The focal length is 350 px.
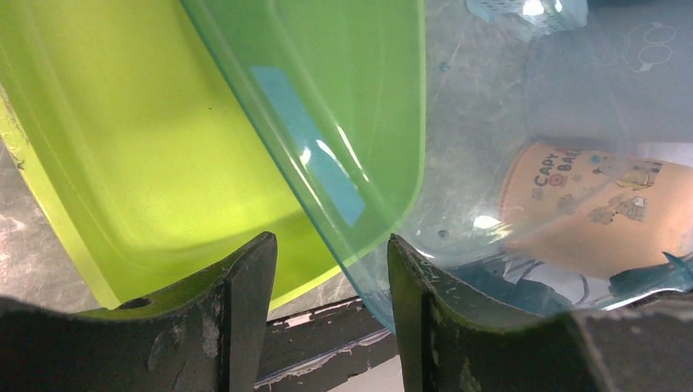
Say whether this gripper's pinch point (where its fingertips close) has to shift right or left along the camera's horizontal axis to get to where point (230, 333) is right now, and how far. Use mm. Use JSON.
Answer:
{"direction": "left", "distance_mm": 24}

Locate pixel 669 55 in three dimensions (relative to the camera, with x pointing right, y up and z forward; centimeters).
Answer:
(44.3, 19.6, 47.8)

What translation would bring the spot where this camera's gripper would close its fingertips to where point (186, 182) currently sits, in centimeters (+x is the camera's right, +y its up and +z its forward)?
(-11.9, 3.0, 12.7)

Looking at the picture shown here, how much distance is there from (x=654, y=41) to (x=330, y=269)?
22.09 inches

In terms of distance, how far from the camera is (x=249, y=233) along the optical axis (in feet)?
1.062

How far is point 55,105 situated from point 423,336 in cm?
25.4

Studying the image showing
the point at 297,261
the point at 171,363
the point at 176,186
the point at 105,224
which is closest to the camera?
the point at 171,363

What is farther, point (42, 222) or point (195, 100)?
point (195, 100)

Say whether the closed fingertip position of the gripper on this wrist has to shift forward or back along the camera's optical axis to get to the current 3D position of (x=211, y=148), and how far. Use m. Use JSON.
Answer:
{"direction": "forward", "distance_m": 0.134}

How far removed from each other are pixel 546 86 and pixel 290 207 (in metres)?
0.504

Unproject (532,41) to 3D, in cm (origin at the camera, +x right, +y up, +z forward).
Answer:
(31.6, 26.5, 59.0)

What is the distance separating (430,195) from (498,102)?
0.211m

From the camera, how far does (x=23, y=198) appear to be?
215 mm

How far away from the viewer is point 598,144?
59.5 cm

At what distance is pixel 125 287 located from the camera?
0.684 feet

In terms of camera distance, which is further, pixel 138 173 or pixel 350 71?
pixel 350 71

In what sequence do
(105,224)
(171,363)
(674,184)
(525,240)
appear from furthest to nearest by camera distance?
(525,240) → (674,184) → (105,224) → (171,363)

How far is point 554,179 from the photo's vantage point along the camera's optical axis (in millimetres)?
591

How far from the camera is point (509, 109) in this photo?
597mm

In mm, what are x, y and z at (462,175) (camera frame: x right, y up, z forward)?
(182, 34, 545)

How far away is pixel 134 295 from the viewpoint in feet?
0.693

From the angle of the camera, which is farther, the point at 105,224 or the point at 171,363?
the point at 105,224

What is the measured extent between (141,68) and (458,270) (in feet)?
1.771

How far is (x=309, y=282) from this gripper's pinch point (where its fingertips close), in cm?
14.0

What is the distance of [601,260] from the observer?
21.41 inches

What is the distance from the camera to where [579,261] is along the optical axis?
1.903ft

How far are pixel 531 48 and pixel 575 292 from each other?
0.422 metres
